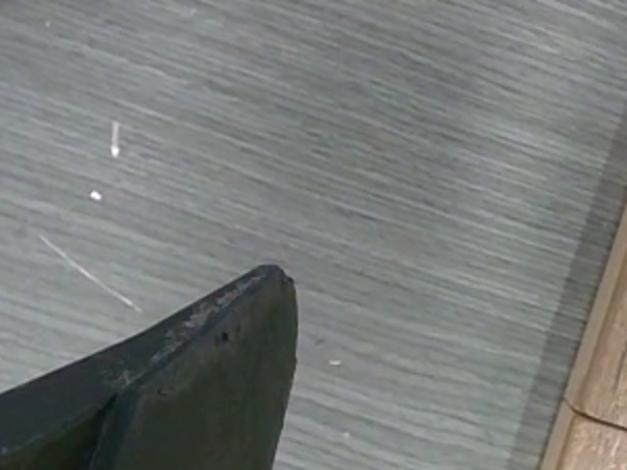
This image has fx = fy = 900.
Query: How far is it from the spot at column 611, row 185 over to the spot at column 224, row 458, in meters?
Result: ~0.188 m
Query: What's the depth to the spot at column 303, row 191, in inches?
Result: Its depth is about 11.2 in.
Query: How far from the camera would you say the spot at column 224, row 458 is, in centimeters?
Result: Estimated at 12.4 cm.
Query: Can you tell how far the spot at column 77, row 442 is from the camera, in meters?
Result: That's 0.089 m.
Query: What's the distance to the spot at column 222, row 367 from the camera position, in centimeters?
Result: Around 12.3 cm.
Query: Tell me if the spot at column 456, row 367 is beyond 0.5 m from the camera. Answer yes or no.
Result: No
